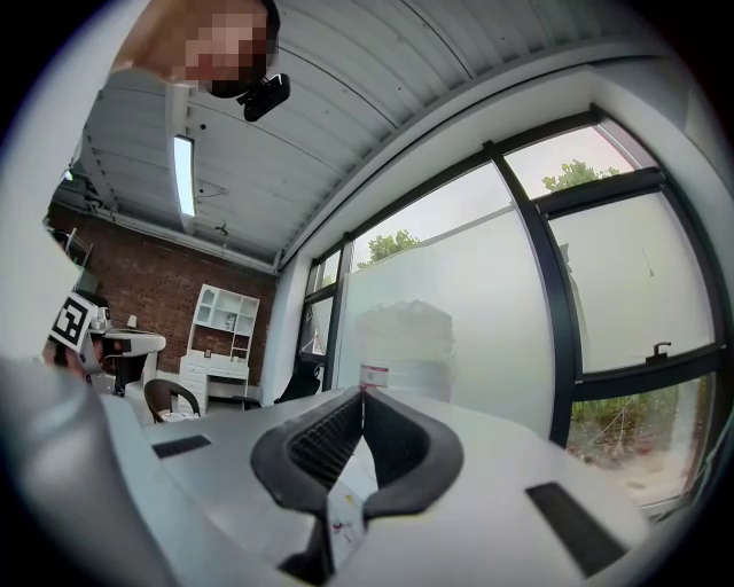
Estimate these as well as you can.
further back: pixel [208, 298] or the bottle at pixel [405, 337] = Pixel [208, 298]
pixel [314, 321] distance to camera = 235.1 cm
pixel [459, 162] z-depth = 103.5 cm
